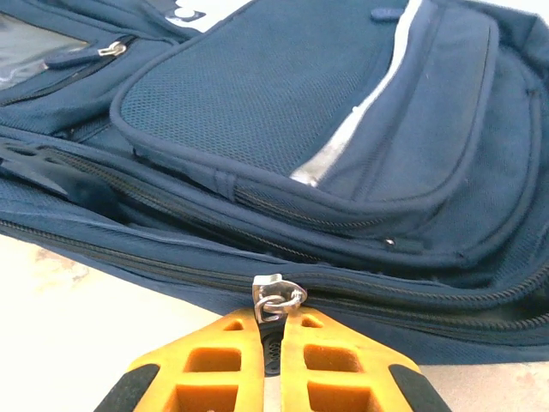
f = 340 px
Which one is closer to the lens, the spot at pixel (101, 282) or the spot at pixel (459, 167), in this image?
=> The spot at pixel (459, 167).
Given the spot at pixel (151, 46) and the spot at pixel (496, 237), return the one closer to the camera.
=> The spot at pixel (496, 237).
Distance of the spot at pixel (496, 237) relative to the spot at pixel (225, 197) (m)?
=> 0.101m.
